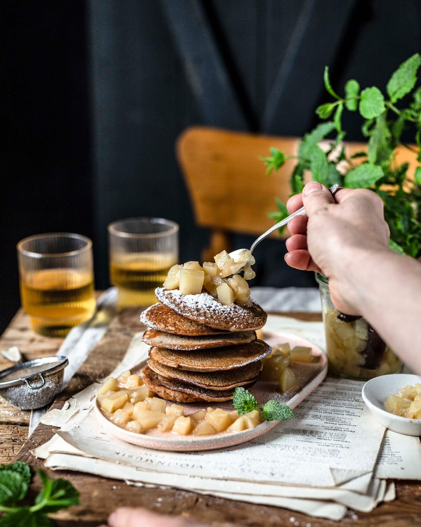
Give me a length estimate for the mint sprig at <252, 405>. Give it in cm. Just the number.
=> 4.7
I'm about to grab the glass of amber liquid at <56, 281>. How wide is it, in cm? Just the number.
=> 7.3
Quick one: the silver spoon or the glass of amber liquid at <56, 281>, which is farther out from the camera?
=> glass of amber liquid
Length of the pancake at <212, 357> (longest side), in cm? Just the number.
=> 8.9
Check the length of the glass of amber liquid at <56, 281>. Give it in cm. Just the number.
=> 10.3
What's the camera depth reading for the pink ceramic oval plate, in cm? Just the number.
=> 68.7
